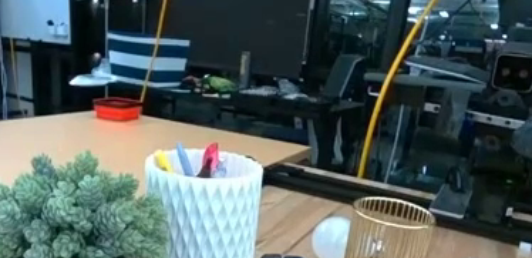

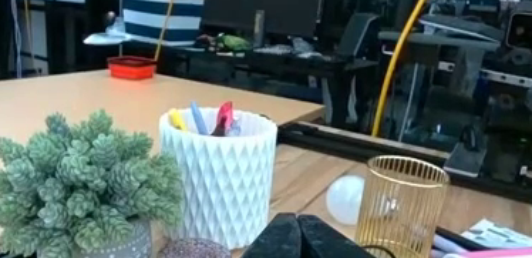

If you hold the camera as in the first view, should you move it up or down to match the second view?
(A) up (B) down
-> B
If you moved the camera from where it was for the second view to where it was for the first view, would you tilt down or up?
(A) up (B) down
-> A
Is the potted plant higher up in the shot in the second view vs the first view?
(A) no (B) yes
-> B
